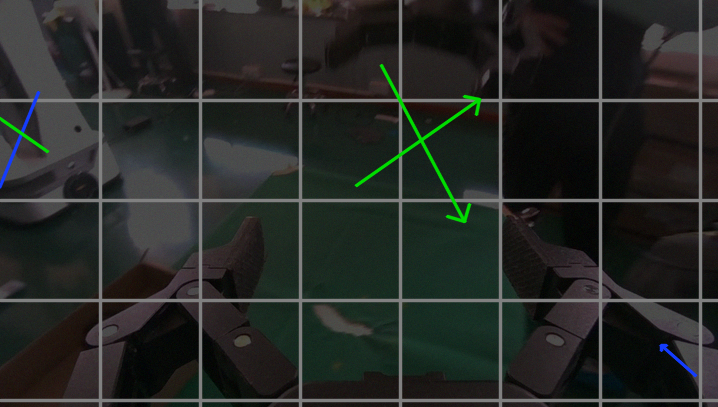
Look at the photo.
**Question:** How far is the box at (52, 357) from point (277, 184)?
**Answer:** 49.8 centimetres.

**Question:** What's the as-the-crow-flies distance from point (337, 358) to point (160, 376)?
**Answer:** 45.7 centimetres.

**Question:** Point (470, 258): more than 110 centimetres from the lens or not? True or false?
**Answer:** False.

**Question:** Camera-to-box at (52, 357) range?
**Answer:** 50.7 centimetres.

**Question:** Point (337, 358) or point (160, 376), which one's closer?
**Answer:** Point (160, 376).

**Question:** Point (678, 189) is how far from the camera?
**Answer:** 163.0 centimetres.

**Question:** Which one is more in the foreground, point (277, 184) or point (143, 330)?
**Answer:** Point (143, 330).

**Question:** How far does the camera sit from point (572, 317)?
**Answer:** 9.2 centimetres.

